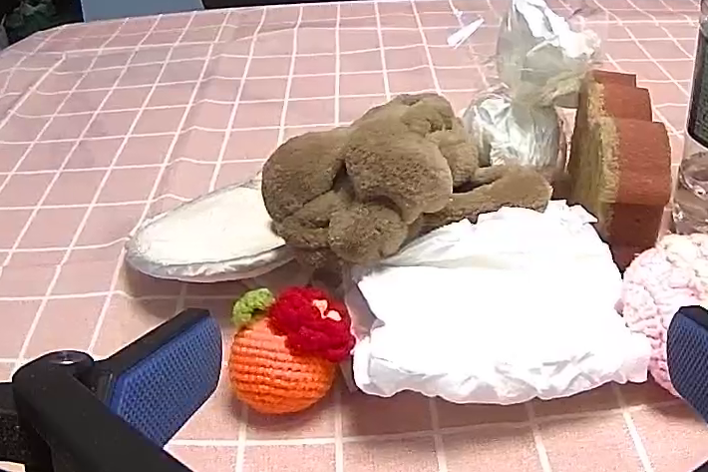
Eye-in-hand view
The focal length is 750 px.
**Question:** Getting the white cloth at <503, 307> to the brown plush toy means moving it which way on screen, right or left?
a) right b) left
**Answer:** b)

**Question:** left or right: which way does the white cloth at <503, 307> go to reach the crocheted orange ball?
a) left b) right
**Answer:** a)

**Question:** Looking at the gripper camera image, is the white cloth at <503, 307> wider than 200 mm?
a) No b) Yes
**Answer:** a)

